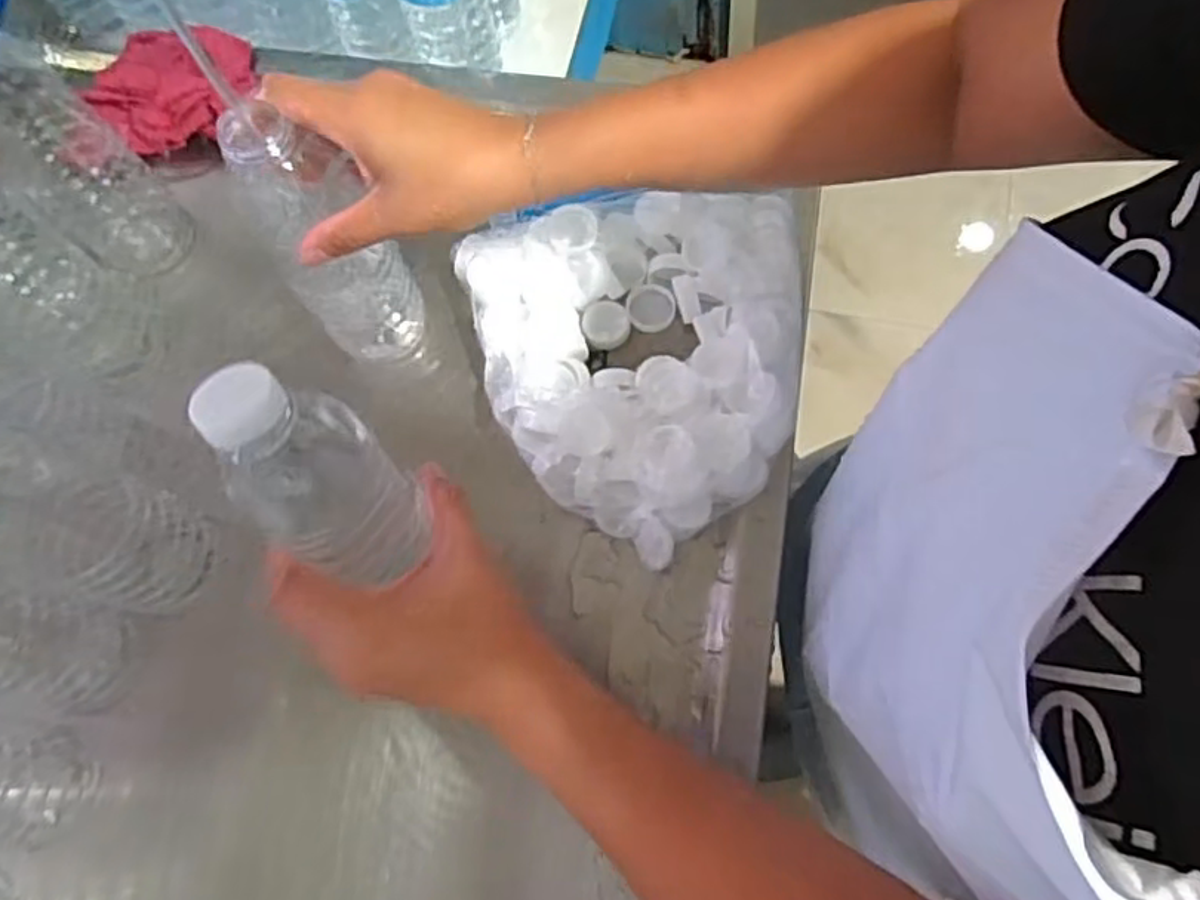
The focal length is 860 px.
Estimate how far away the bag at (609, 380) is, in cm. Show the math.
Edges: (648, 192), (648, 570)
True size ≈ 23.1 cm
Size in pixels = 570 - 192 = 378 px
Depth = focal length * true size / size in pixels = 860 * 23.1 / 378 = 52.6 cm
